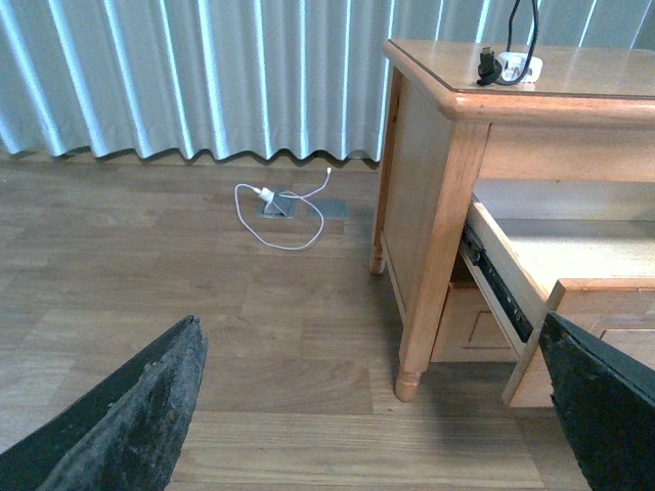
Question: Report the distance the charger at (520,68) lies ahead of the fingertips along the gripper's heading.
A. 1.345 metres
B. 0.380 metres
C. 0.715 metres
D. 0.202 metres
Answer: B

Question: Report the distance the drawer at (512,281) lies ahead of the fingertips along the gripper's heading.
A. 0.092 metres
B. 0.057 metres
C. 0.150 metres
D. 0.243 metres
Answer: D

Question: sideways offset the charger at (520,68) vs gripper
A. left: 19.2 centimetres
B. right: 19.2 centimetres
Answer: B

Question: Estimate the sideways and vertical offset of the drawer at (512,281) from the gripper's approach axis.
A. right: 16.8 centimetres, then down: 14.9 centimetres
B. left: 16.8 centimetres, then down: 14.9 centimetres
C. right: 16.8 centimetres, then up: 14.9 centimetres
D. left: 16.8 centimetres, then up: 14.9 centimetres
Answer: A

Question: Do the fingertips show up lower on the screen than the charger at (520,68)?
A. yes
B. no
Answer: A

